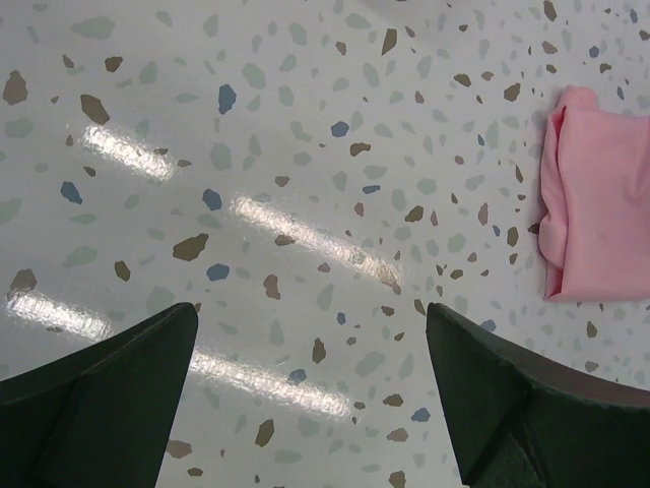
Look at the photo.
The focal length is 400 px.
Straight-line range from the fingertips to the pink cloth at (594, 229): 14.6 inches.
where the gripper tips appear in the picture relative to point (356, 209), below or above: Below.
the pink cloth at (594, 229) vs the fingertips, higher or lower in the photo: Higher.
